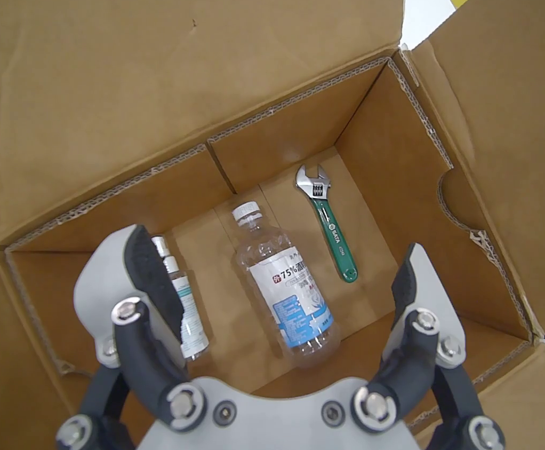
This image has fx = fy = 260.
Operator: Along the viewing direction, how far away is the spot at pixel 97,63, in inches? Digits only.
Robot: 4.8
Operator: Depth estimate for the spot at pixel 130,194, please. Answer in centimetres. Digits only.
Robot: 18.4
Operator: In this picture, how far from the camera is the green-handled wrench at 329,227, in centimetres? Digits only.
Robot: 29.5
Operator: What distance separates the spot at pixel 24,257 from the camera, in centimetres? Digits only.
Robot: 17.8
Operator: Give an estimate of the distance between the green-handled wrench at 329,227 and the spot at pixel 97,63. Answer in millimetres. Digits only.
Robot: 244
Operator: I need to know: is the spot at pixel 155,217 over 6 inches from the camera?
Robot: yes
